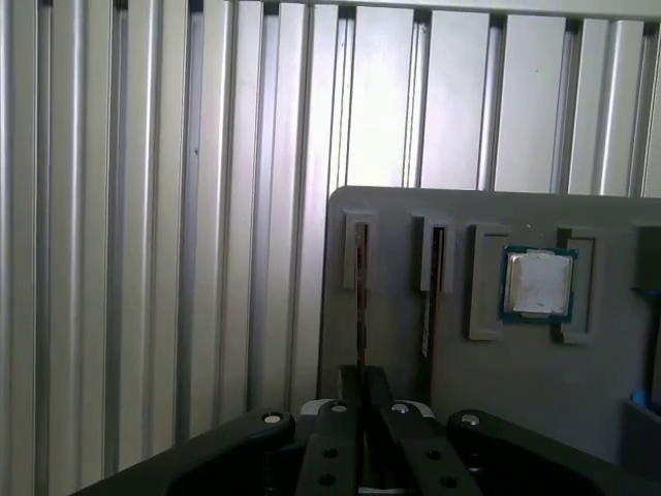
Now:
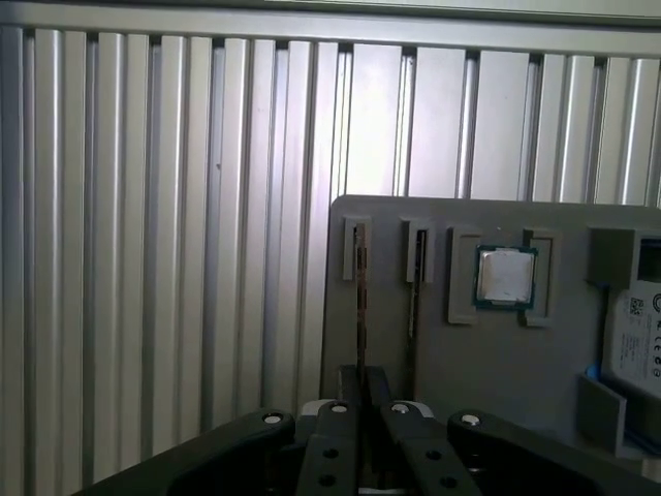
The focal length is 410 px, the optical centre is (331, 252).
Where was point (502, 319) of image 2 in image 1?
[534, 335]
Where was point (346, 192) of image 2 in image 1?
[347, 183]
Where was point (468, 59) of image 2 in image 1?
[492, 26]
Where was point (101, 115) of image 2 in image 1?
[58, 90]
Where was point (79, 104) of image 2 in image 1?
[31, 77]
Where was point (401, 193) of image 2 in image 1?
[412, 184]
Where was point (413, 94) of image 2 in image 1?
[427, 67]
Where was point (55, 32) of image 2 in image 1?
out of view
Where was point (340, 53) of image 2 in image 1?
[340, 18]
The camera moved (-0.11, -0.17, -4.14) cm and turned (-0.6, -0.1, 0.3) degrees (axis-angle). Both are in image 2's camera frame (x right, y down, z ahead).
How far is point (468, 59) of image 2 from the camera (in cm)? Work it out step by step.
Match in image 1: (492, 26)
Lens distortion: small
Corrected for the turn = (492, 26) rotated by (0.6, 0.1, -0.3) degrees = (493, 19)
Shift in y = 19 - 59 = -40 px
Pixels from centre = 19 - 252 = -233 px
Depth = (focal length · move down - pixels from centre · move ahead) / shift = (410 · (-0.17) - (-233) · (-4.14)) / (-40) = (-69.7 - 964.62) / (-40) = -1034.32 / (-40) = 25.9 cm
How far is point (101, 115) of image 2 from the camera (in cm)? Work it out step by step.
Match in image 1: (58, 90)
Lens distortion: small
Corrected for the turn = (58, 90) rotated by (0.6, 0.1, -0.3) degrees = (57, 87)
Shift in x = 57 - 101 = -44 px
Pixels from centre = 57 - 331 = -274 px
Depth = (focal length · move right - pixels from centre · move ahead) / shift = (410 · (-0.11) - (-274) · (-4.14)) / (-44) = (-45.1 - 1134.36) / (-44) = -1179.46 / (-44) = 26.8 cm
